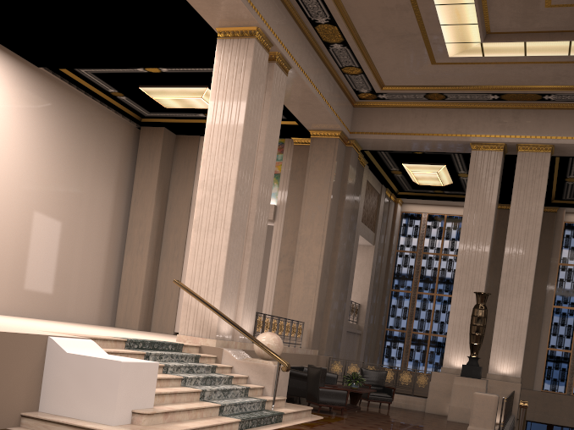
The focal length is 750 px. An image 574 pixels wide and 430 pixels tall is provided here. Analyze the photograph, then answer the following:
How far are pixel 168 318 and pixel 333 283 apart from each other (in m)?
4.62

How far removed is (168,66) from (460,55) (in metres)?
5.84

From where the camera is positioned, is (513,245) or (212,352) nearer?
(212,352)

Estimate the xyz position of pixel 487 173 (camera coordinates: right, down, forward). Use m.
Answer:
(4.60, -0.90, 17.91)

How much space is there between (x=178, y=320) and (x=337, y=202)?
206 inches

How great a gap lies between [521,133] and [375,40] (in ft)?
14.6

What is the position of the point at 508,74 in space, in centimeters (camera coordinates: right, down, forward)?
(457, -284, 1650)

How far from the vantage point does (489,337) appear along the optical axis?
23542 mm

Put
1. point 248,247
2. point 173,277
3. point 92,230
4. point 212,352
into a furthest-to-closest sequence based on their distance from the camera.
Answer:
1. point 173,277
2. point 92,230
3. point 248,247
4. point 212,352

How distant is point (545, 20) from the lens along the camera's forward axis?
14.2 metres

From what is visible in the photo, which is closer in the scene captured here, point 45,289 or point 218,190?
point 218,190

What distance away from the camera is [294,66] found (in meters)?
14.7

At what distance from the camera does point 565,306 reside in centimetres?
2367

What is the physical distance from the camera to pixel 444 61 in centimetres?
1619

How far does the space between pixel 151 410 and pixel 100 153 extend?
12.1 meters

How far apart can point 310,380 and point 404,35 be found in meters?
6.84

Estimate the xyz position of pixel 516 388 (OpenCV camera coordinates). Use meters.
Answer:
(5.10, 3.82, 16.47)

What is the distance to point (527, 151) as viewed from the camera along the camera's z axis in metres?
17.7

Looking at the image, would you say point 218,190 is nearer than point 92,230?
Yes

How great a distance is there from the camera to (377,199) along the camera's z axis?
2331 cm

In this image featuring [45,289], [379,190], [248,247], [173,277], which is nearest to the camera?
[248,247]

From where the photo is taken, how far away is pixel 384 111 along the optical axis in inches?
740

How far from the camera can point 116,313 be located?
65.0 feet
